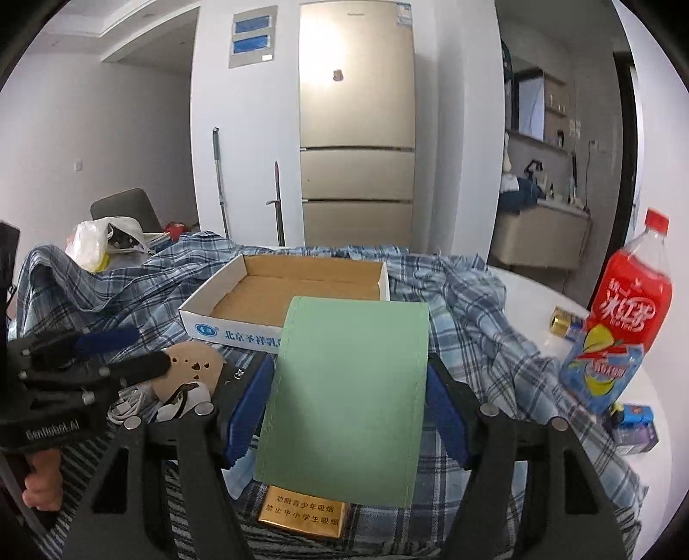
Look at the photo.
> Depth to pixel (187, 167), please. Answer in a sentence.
The range from the camera to pixel (187, 167) is 2880 millimeters.
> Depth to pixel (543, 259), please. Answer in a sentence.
The range from the camera to pixel (543, 259) is 1290 millimeters.
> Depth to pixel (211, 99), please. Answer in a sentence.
The range from the camera to pixel (211, 99) is 1308 millimeters.
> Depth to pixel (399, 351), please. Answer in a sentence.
The range from the camera to pixel (399, 351) is 110 millimeters.
